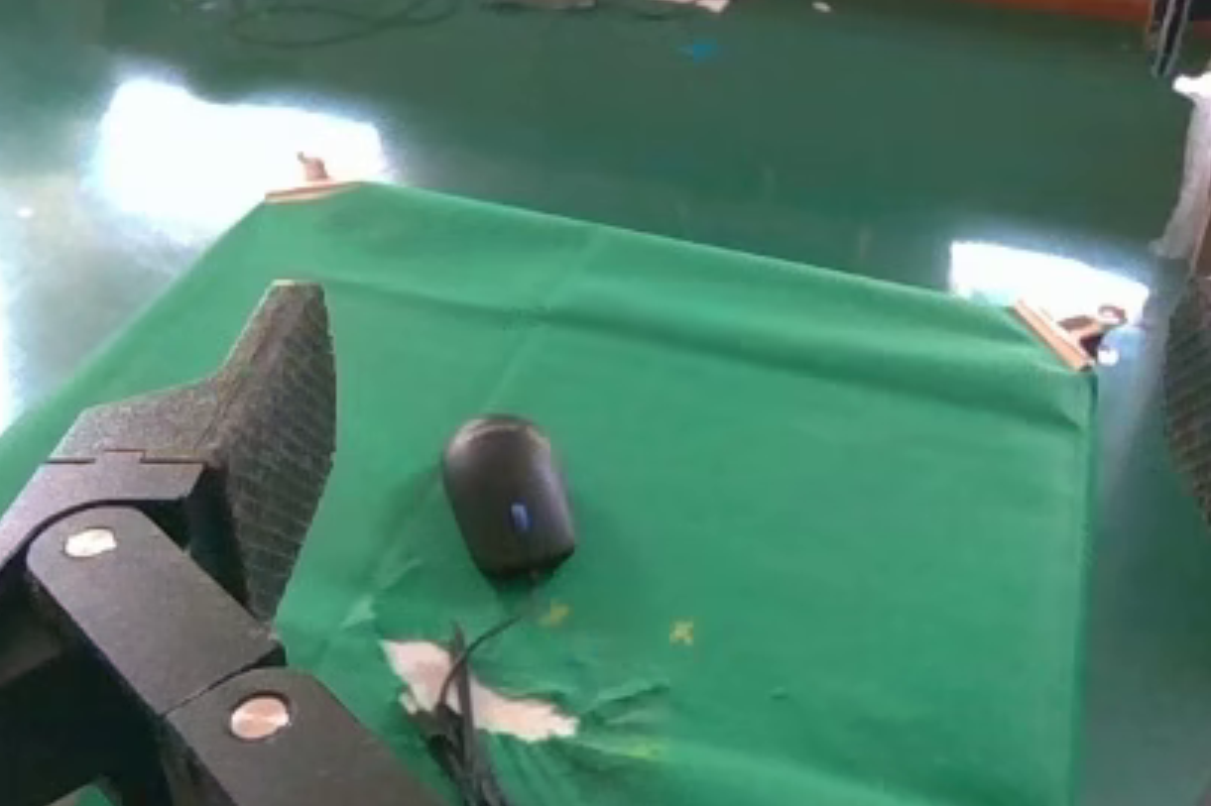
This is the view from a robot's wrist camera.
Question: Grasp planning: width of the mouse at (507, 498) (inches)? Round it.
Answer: approximately 2 in

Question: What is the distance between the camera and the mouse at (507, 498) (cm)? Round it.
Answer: approximately 65 cm

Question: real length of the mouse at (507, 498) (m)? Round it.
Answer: approximately 0.08 m

